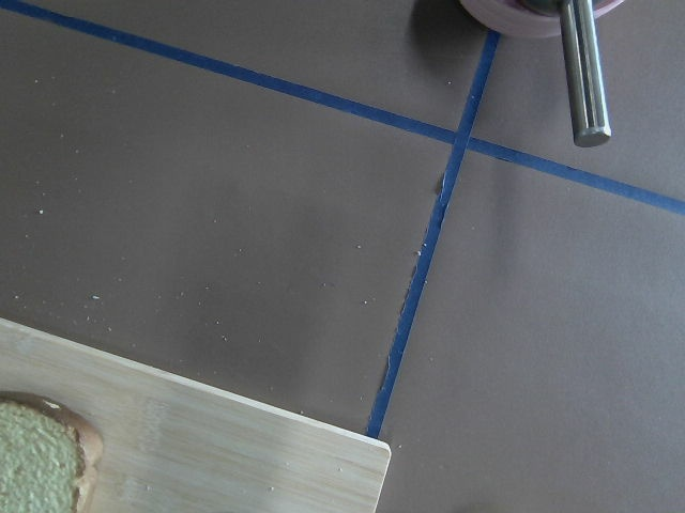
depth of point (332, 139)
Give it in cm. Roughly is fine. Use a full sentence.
The range from the camera to point (332, 139) is 39cm.
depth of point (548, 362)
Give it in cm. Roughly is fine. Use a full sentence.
The range from the camera to point (548, 362) is 38cm.
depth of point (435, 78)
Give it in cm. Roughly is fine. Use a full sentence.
The range from the camera to point (435, 78) is 40cm.
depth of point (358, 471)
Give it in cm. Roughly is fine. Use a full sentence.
The range from the camera to point (358, 471) is 37cm.
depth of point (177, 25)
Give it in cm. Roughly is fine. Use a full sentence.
The range from the camera to point (177, 25) is 40cm.
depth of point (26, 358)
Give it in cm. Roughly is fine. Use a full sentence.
The range from the camera to point (26, 358) is 37cm.
